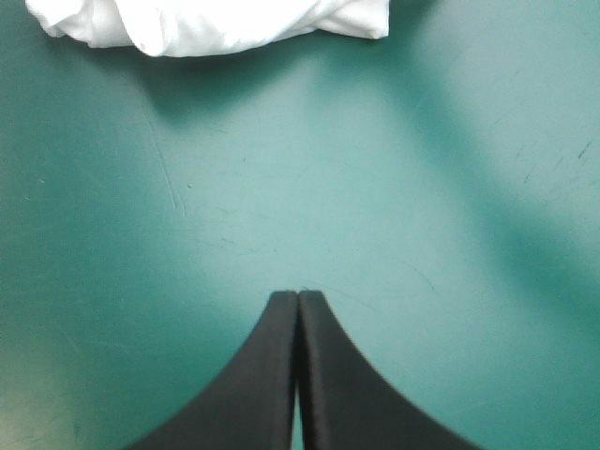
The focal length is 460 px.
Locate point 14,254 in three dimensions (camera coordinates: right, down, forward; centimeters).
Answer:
(-16.9, 3.2, 28.2)

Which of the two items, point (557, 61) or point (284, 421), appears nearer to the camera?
point (284, 421)

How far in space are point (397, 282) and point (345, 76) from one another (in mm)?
153

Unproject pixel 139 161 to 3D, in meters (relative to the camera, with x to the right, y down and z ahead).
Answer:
(-0.103, -0.026, 0.306)

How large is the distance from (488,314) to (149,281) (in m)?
0.22

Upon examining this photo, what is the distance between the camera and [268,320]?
0.10 m

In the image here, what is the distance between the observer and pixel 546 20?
37.8cm

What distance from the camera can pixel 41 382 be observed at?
0.875ft

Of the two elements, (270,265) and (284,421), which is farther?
(270,265)

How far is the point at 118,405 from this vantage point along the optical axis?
0.880ft

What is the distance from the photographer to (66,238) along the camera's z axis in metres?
0.29

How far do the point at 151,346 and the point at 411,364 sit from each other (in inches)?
6.33

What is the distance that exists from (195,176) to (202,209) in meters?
0.02

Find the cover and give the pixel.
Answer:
(216,23)

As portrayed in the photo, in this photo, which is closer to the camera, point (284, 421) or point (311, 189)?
point (284, 421)

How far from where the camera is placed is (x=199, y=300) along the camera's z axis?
0.29 meters

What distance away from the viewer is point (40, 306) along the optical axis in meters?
0.28

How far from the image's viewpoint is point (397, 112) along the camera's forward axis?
33.9cm
